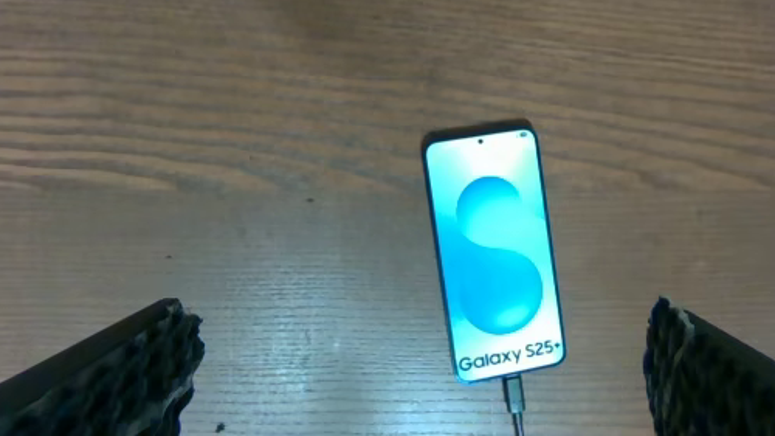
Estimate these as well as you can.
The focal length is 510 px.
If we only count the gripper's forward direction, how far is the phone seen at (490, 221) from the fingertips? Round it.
8in

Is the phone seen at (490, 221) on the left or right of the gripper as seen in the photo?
right

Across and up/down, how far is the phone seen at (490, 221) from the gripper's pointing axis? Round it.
2in right / 4in down

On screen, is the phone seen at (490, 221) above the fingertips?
yes

